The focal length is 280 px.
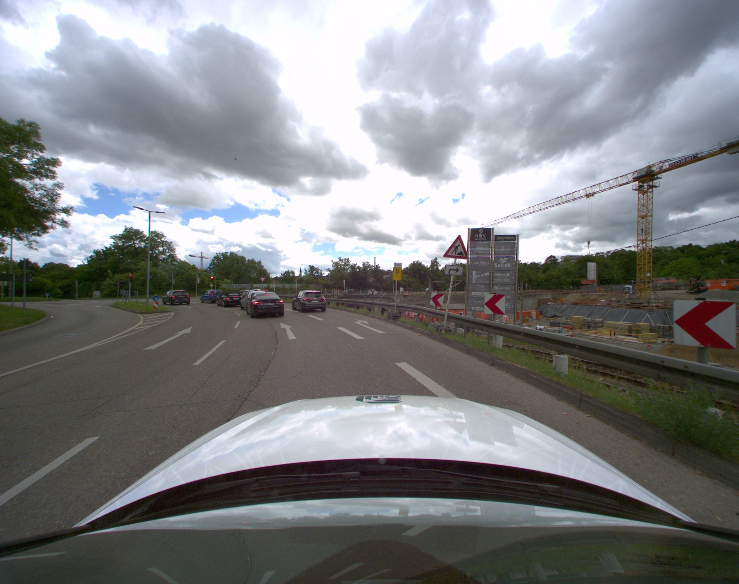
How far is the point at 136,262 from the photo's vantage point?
56.1 metres

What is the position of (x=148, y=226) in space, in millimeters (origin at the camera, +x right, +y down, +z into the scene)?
(-19287, -5397, 23583)

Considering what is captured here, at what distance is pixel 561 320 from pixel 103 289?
91.7 metres

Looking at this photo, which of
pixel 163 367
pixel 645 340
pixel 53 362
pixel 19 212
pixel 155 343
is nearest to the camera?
pixel 163 367

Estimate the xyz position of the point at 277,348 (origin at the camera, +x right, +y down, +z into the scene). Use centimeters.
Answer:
(-271, 158, 769)

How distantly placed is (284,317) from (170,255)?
2330 inches

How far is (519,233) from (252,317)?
46.5ft

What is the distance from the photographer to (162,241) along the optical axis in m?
59.1

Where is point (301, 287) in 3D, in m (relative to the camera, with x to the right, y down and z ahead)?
(-19.34, -0.79, 73.46)

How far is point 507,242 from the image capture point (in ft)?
27.0

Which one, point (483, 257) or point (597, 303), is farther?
point (597, 303)

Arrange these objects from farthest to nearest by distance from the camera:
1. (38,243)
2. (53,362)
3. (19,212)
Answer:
1. (38,243)
2. (19,212)
3. (53,362)

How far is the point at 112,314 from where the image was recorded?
20606 millimetres

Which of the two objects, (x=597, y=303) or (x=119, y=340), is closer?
(x=119, y=340)

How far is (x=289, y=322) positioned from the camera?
1346cm

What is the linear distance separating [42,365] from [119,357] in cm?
127

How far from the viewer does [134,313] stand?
20.5 m

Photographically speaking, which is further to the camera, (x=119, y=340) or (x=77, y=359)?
(x=119, y=340)

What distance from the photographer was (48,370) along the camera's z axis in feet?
18.9

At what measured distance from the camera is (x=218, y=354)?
6.91 metres

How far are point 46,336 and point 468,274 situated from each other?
15.8 m

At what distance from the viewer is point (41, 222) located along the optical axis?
1426cm

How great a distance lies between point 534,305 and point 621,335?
35685mm
